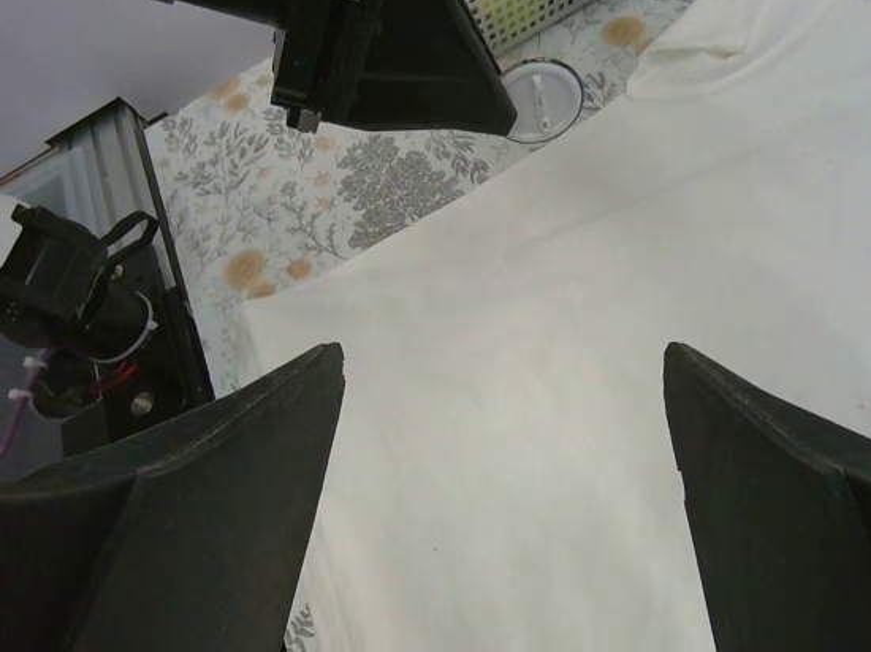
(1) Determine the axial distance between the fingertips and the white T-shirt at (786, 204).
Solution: 25 centimetres ahead.
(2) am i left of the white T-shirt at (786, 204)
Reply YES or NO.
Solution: YES
